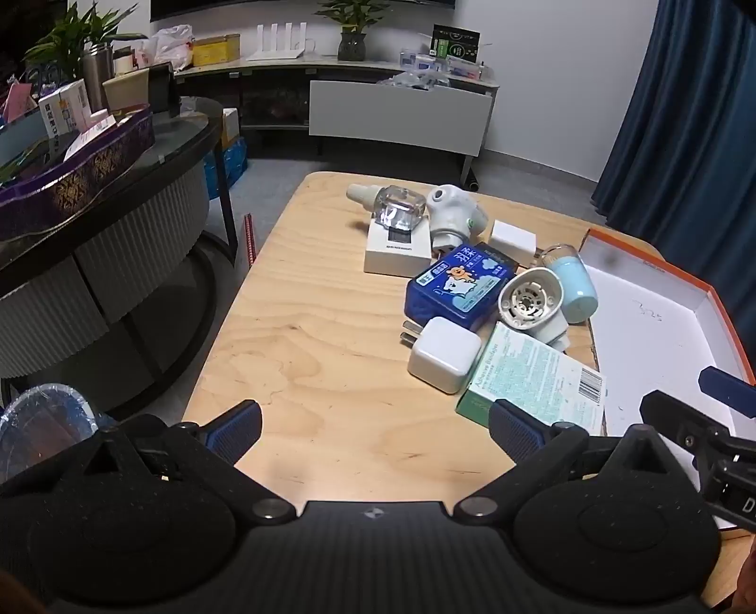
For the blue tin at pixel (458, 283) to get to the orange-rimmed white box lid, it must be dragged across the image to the right.
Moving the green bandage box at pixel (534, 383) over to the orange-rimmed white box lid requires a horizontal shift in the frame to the right.
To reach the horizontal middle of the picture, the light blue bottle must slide left.
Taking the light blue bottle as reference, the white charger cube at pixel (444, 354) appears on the left side in the photo.
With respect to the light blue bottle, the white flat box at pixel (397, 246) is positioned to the left in the frame.
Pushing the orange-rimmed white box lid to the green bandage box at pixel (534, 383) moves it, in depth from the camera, closer
